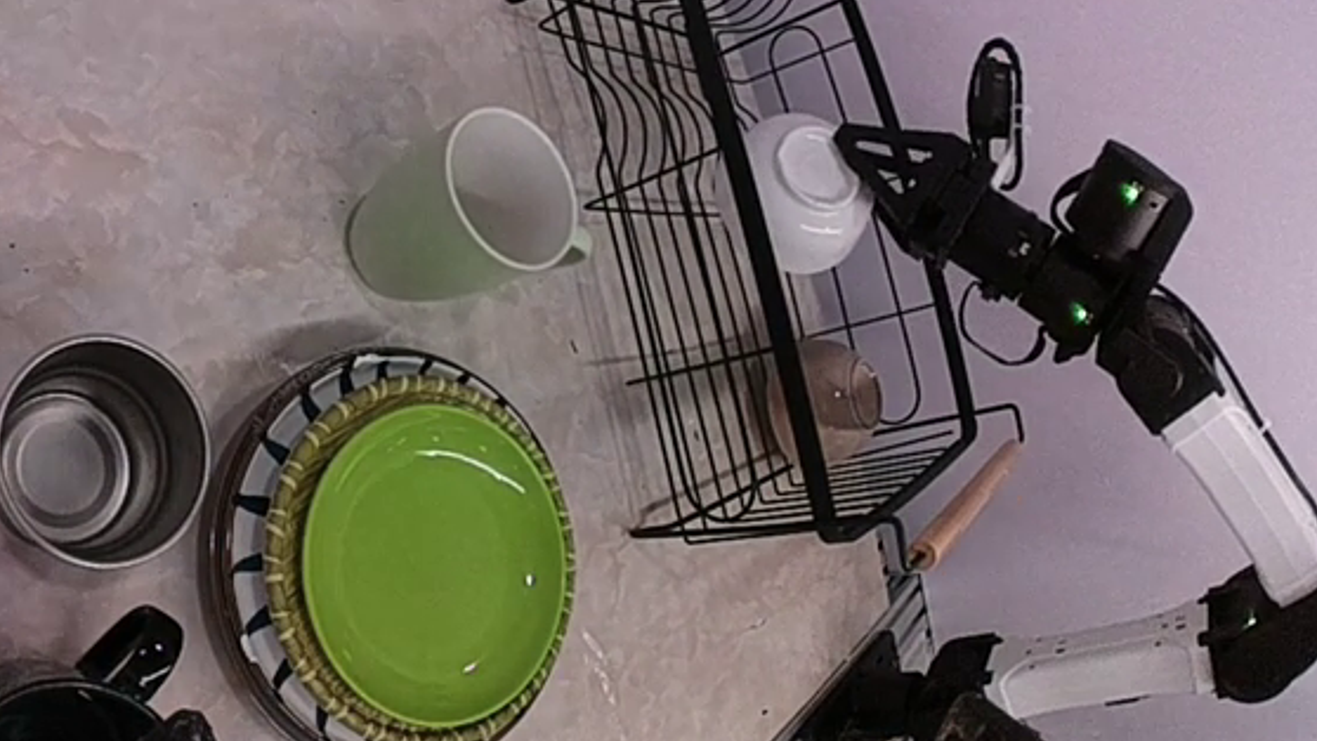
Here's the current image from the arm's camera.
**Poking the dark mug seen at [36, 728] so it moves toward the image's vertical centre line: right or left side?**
left

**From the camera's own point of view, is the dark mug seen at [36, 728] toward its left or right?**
left

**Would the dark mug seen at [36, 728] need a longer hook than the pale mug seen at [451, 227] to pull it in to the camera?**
no

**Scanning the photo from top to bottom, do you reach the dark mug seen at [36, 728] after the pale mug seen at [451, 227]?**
yes

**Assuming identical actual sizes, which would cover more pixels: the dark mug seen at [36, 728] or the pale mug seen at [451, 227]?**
the dark mug

